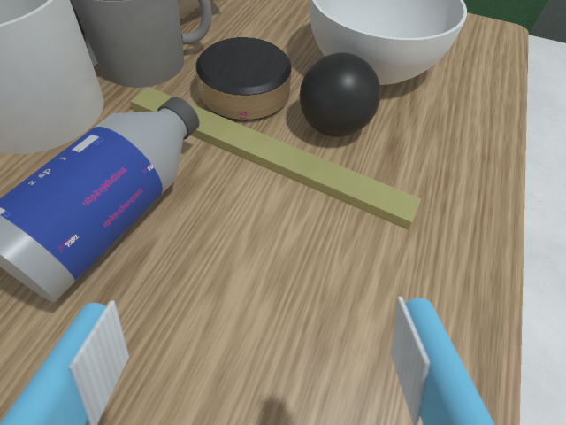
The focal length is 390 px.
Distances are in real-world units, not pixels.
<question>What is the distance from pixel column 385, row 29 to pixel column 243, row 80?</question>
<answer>20 cm.</answer>
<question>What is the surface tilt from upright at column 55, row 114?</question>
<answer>2°.</answer>
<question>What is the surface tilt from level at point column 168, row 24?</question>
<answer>88°.</answer>
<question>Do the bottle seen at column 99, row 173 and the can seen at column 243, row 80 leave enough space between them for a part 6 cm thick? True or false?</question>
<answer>False.</answer>
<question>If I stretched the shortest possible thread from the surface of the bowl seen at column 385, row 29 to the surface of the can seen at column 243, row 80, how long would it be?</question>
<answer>3 cm.</answer>
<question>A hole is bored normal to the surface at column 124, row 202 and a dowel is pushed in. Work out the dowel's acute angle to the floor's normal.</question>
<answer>72°.</answer>
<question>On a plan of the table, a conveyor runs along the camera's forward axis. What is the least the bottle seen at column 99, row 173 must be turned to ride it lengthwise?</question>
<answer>25°.</answer>
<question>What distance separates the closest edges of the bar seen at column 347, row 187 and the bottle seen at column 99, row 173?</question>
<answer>1 cm.</answer>
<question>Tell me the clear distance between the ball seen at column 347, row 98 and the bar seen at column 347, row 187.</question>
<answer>2 cm.</answer>
